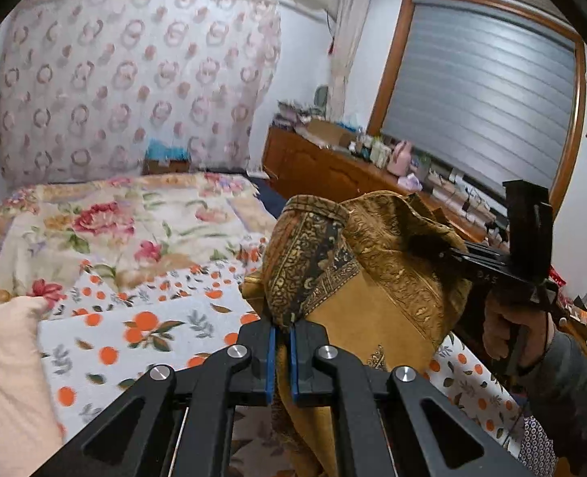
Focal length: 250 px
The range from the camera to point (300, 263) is 9.2 cm.
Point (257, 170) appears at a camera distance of 213.8 cm.
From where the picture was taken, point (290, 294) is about 9.0 cm away.
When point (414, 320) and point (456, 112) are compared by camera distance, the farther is point (456, 112).
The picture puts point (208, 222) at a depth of 86.8 cm.
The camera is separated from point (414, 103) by 144.6 cm.
